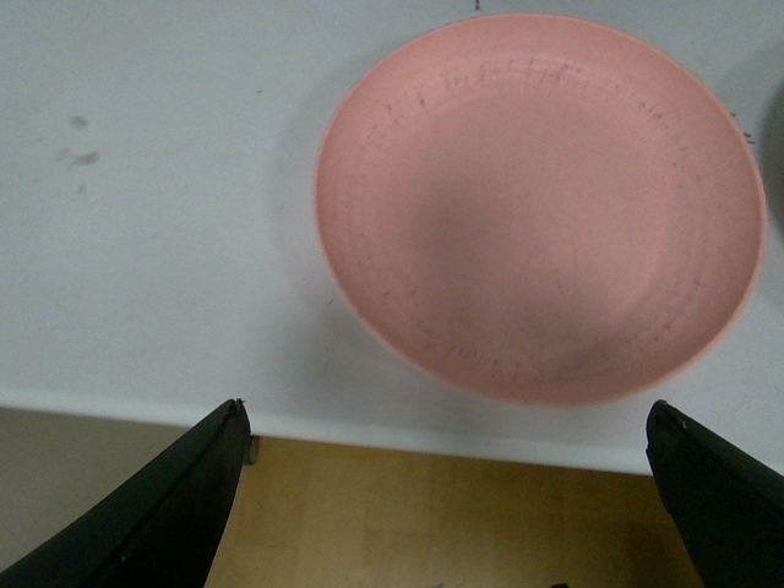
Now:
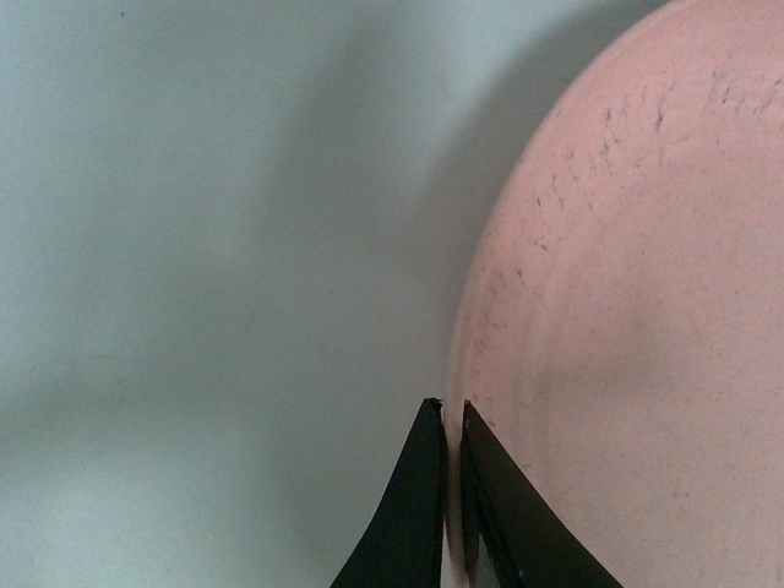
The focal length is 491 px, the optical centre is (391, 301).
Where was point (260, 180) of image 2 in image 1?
[281, 166]
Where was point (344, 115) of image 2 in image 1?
[314, 139]
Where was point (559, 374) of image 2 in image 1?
[403, 215]
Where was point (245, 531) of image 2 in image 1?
[274, 294]
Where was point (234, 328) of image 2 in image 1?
[271, 218]
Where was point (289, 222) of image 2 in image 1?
[292, 179]
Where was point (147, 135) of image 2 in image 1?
[240, 157]
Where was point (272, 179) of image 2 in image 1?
[286, 165]
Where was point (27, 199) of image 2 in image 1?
[201, 183]
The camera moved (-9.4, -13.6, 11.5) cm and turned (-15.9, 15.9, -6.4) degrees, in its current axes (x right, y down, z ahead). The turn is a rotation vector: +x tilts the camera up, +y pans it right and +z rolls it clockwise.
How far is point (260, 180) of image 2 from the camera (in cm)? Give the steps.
Same point in image 1: (281, 166)
Lens distortion: small
With the camera's turn undone = (281, 166) rotated by (15.9, -15.9, 6.4) degrees = (125, -49)
Disparity in y = -49 − 180 = -229 px
Pixels from centre = -49 − 301 = -350 px
Depth = (focal length × move down − pixels from centre × move ahead) / disparity = (491 × (-13.6) − (-350) × 11.5) / (-229) = (-6677.6 − (-4025)) / (-229) = -2652.6 / (-229) = 11.6 cm
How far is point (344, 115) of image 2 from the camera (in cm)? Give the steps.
Same point in image 1: (314, 139)
Lens distortion: small
With the camera's turn undone = (314, 139) rotated by (15.9, -15.9, 6.4) degrees = (171, -77)
Disparity in y = -77 − 115 = -192 px
Pixels from centre = -77 − 301 = -378 px
Depth = (focal length × move down − pixels from centre × move ahead) / disparity = (491 × (-13.6) − (-378) × 11.5) / (-192) = (-6677.6 − (-4347)) / (-192) = -2330.6 / (-192) = 12.1 cm
